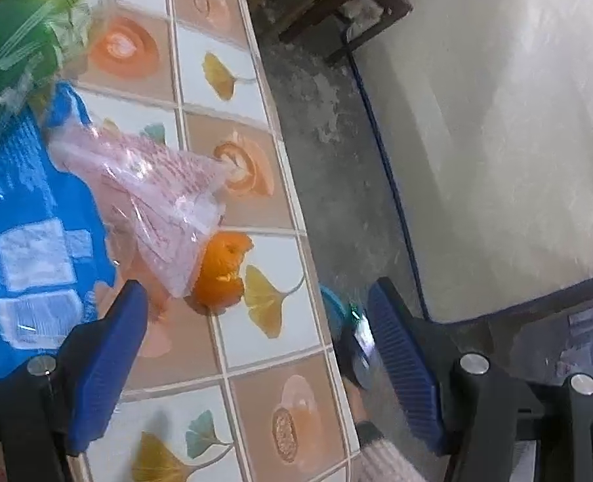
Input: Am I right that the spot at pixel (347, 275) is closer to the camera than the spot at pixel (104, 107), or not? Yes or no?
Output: no
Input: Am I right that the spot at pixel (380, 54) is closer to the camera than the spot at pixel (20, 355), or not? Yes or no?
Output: no
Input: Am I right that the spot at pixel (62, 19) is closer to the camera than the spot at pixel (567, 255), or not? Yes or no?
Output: yes
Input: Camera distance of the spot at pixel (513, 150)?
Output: 50.4 inches
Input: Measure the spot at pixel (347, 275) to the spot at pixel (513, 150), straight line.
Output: 29.8 inches
